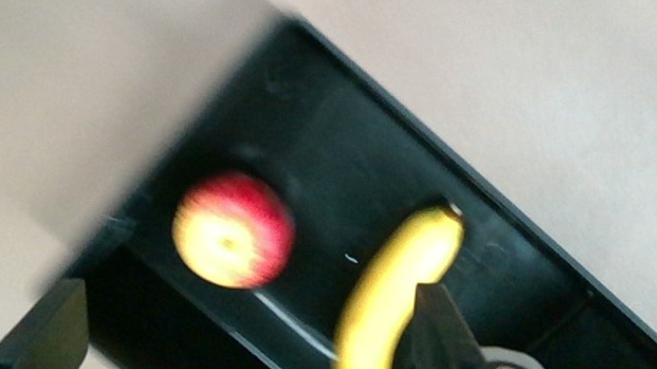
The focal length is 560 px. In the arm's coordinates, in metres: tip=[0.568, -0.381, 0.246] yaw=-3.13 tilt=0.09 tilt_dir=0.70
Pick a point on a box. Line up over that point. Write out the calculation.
Box: pixel (352, 132)
Where the gripper would land: (295, 136)
Error right in the image ≈ 0.042 m
Error up in the image ≈ 0.003 m
Image right, in the arm's axes = (cos(yaw), sin(yaw)) = (cos(-3.13), sin(-3.13)) = (-1.000, -0.012)
Image up, in the arm's axes = (-sin(yaw), cos(yaw)) = (0.012, -1.000)
Move = error right × image right + error up × image up = 0.042 × (-1.000, -0.012) + 0.003 × (0.012, -1.000) = (-0.042, -0.004) m
New position = tip + move = (0.568, -0.381) + (-0.042, -0.004) = (0.526, -0.385) m
Length of the move = √((-0.042)² + (-0.004)²) = 0.042 m
Lined up to begin with (within 0.02 m)? 0.042 ≥ 0.02, so no
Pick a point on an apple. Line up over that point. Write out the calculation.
Apple: pixel (235, 230)
Where the gripper would land: (295, 136)
Error right in the image ≈ -0.037 m
Error up in the image ≈ -0.049 m
Image right, in the arm's axes = (cos(yaw), sin(yaw)) = (cos(-3.13), sin(-3.13)) = (-1.000, -0.012)
Image up, in the arm's axes = (-sin(yaw), cos(yaw)) = (0.012, -1.000)
Move = error right × image right + error up × image up = -0.037 × (-1.000, -0.012) + (-0.049) × (0.012, -1.000) = (0.036, 0.049) m
New position = tip + move = (0.568, -0.381) + (0.036, 0.049) = (0.604, -0.332) m
Length of the move = √(0.036² + 0.049²) = 0.061 m
Lined up to begin with (within 0.02 m)? 0.061 ≥ 0.02, so no
